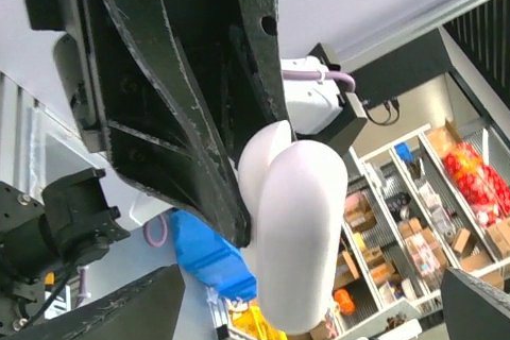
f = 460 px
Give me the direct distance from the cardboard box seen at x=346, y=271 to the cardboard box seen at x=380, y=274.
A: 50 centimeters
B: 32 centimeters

B: 32 centimeters

